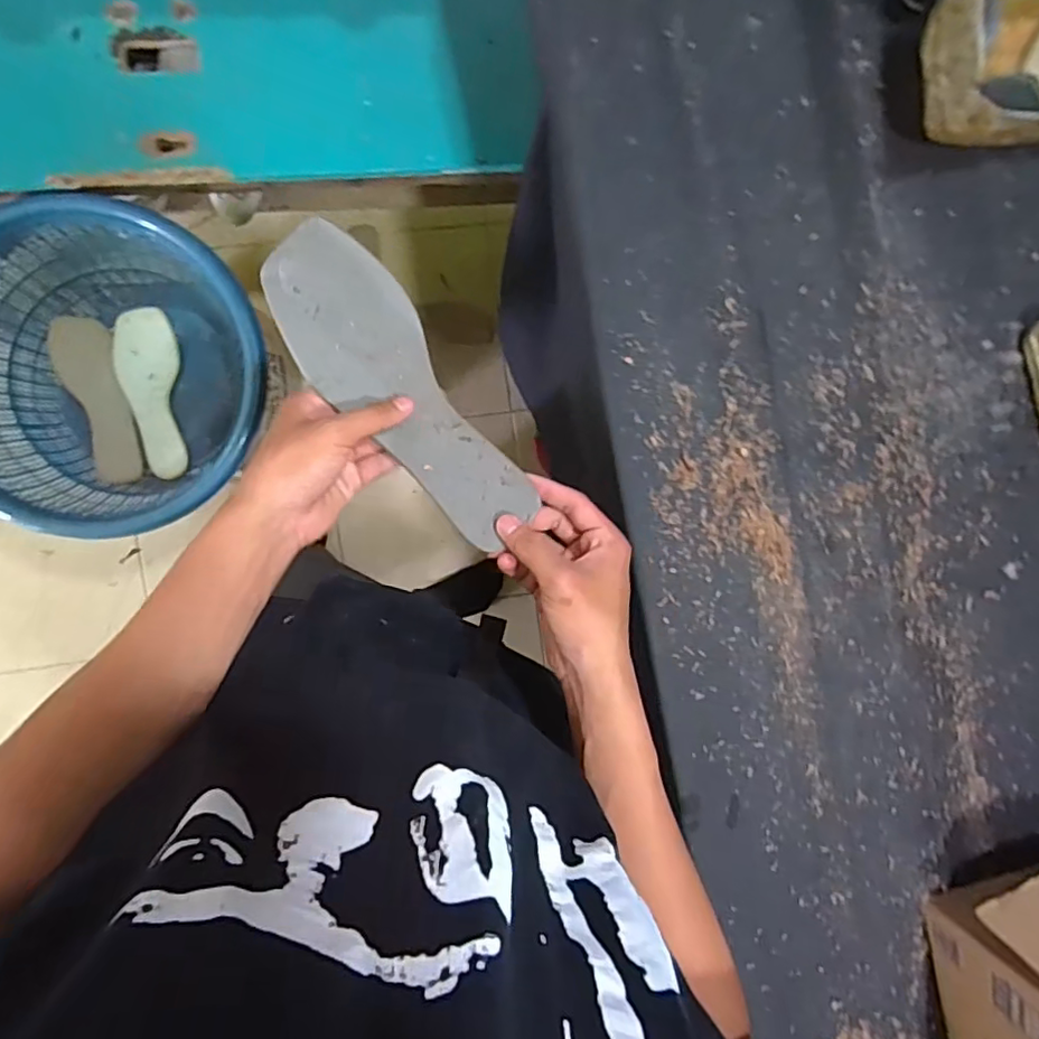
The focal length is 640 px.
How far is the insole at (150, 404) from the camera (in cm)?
92.9
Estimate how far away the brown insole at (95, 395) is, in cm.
91.1
